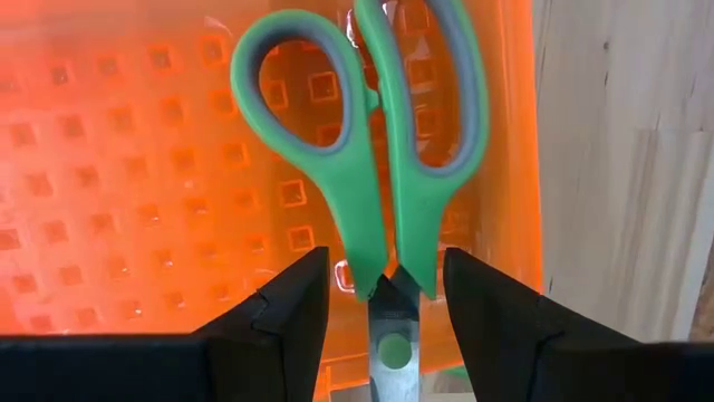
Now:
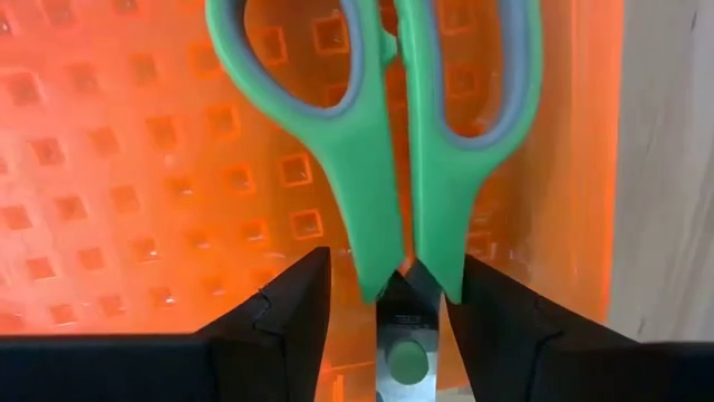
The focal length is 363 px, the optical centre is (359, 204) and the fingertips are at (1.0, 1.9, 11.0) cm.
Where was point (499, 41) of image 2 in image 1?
[456, 92]
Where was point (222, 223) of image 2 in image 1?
[230, 237]
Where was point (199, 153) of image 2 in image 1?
[212, 180]
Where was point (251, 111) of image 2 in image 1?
[259, 146]
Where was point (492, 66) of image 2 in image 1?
[451, 111]
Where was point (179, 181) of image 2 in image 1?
[194, 202]
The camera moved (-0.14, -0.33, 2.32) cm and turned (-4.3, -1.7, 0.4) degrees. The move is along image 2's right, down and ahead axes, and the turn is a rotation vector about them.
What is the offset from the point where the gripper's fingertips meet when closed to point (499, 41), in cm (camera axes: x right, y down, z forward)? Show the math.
Match in image 1: (456, 92)
Lens distortion: small
With the camera's turn undone = (456, 92) rotated by (4.3, 1.7, -0.4) degrees = (470, 60)
Parallax in x = 470 - 499 = -29 px
Pixels from centre = 470 - 359 = 111 px
Depth = (focal length * move right - pixels from centre * move ahead) / parallax = (363 * (-0.14) - 111 * 2.32) / (-29) = (-50.82 - 257.52) / (-29) = -308.34 / (-29) = 10.6 cm
Right of the camera = (x - centre x) * depth / focal length = (499 - 359) * 10.6 / 363 = 4.1 cm
Down from the camera = (y - centre y) * depth / focal length = (41 - 204) * 10.6 / 363 = -4.8 cm
From the fingertips = (right, down, depth) - fingertips = (4.1, -4.8, 10.6) - (1.0, 1.9, 11.0) = (3.1, -6.7, -0.4) cm
Between the fingers? no
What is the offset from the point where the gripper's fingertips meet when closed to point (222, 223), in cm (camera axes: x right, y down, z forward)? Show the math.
Match in image 1: (230, 237)
Lens distortion: small
With the camera's turn undone = (230, 237) rotated by (4.3, 1.7, -0.4) degrees = (243, 210)
Parallax in x = 243 - 222 = 21 px
Pixels from centre = 243 - 359 = -116 px
Depth = (focal length * move right - pixels from centre * move ahead) / parallax = (363 * (-0.14) - (-116) * 2.32) / 21 = (-50.82 - (-269.12)) / 21 = 218.3 / 21 = 10.4 cm
Right of the camera = (x - centre x) * depth / focal length = (222 - 359) * 10.4 / 363 = -3.9 cm
Down from the camera = (y - centre y) * depth / focal length = (223 - 204) * 10.4 / 363 = 0.5 cm
From the fingertips = (right, down, depth) - fingertips = (-3.9, 0.5, 10.4) - (1.0, 1.9, 11.0) = (-4.9, -1.4, -0.6) cm
Between the fingers? maybe
